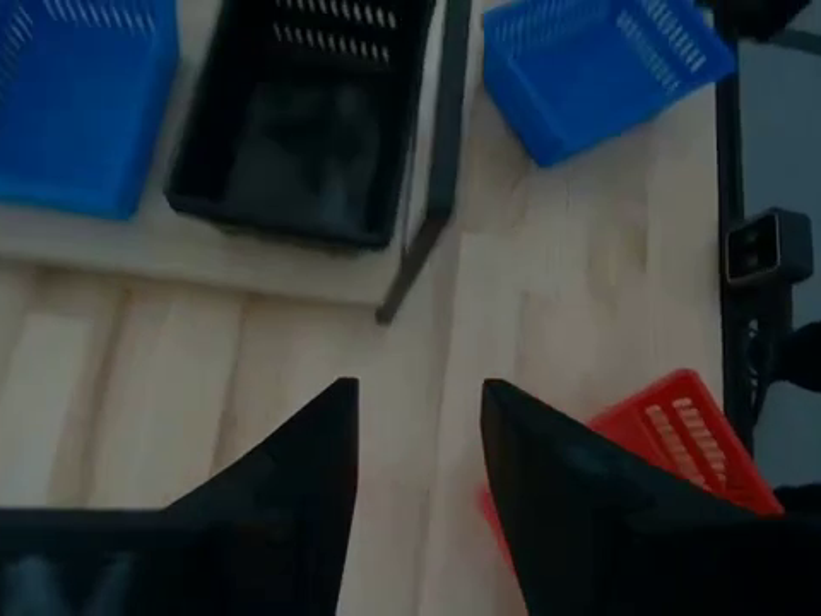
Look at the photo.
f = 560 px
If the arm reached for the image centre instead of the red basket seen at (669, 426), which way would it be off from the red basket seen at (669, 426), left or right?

left

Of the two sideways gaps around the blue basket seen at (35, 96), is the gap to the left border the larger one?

no

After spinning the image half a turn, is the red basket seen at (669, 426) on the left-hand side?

yes

